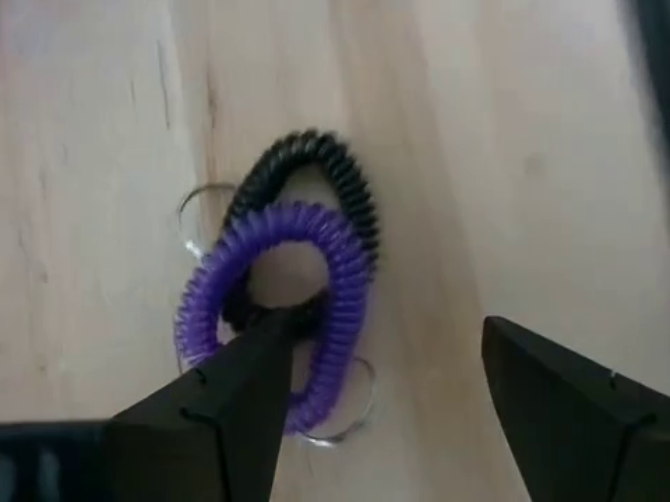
- the purple spring keychain camera distance: 10.5 centimeters
- sideways and up-down TCP shift to the purple spring keychain: Left 2.3 centimeters, up 2.7 centimeters
